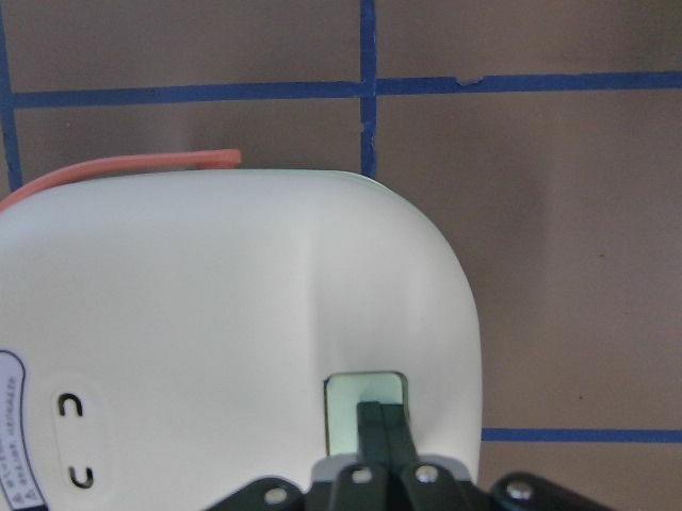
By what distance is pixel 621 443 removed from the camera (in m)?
0.34

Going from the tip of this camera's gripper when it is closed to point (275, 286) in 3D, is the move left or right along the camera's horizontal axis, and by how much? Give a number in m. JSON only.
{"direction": "left", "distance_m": 0.033}

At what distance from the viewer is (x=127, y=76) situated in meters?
0.31

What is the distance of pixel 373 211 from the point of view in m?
0.16

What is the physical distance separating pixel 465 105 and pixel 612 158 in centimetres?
9.8

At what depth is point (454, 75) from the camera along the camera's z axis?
0.991ft

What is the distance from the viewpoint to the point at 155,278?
0.501 ft

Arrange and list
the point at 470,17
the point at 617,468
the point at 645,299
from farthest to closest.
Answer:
1. the point at 617,468
2. the point at 645,299
3. the point at 470,17

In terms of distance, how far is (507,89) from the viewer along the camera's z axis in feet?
0.99

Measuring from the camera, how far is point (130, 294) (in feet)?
0.50

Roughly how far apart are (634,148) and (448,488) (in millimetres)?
276

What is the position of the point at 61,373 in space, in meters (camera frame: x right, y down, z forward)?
(-0.092, 0.039, 0.157)

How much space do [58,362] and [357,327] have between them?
97mm

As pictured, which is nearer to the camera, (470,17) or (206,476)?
(206,476)

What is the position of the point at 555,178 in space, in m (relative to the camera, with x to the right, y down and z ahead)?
(0.131, -0.047, 0.311)

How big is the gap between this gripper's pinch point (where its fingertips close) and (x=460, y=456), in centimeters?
2.8

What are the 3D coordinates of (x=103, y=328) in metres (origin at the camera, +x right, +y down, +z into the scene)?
(-0.077, 0.024, 0.155)

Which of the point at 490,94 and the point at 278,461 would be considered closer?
the point at 278,461

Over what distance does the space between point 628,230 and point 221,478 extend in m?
0.28

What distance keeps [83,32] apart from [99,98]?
4.1 centimetres

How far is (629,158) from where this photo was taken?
0.31 metres

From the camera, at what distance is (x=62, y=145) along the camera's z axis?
0.32 metres

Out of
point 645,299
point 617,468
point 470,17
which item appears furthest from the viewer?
point 617,468

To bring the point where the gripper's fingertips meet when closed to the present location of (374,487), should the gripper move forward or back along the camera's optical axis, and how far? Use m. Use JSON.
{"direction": "back", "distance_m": 0.050}

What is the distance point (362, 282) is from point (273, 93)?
201 mm

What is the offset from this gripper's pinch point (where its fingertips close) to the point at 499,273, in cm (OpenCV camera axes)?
(8.9, -4.6, 16.5)
